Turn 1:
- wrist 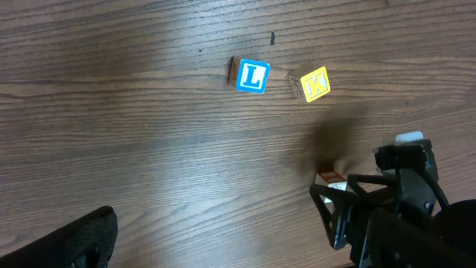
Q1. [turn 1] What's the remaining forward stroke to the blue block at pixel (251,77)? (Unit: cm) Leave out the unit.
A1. 16.5

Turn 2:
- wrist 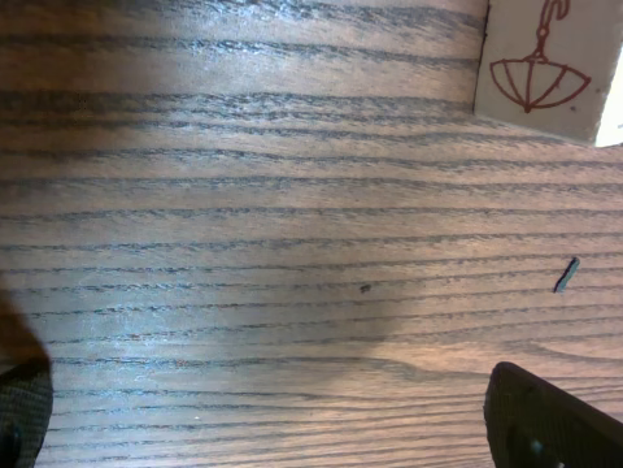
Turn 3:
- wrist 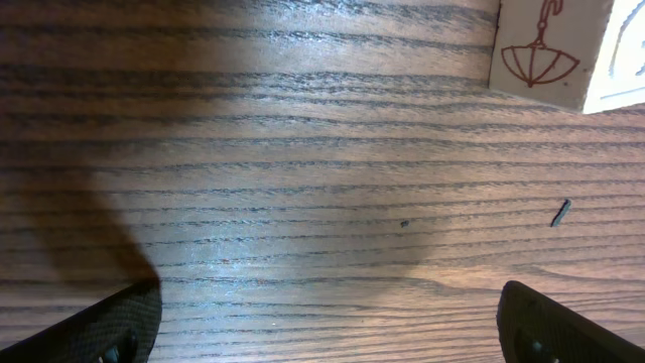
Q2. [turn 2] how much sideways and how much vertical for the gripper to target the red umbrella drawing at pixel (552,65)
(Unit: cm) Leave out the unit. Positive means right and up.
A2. 5.5, 6.6

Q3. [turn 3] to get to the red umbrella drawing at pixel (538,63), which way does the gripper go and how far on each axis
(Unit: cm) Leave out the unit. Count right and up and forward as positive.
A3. 5.5, 6.3, 1.6

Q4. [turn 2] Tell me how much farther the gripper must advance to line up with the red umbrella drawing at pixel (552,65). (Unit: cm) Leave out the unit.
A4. 1.4

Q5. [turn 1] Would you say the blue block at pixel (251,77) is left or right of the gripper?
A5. right

